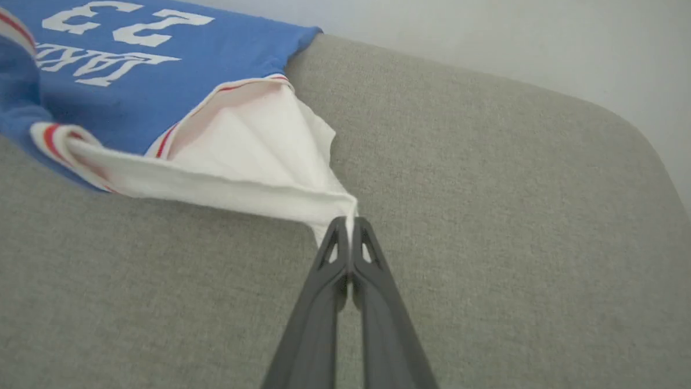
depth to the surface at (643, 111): 0.367 m
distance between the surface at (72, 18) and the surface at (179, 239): 0.268 m
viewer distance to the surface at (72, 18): 0.263 m
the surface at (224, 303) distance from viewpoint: 0.141 m
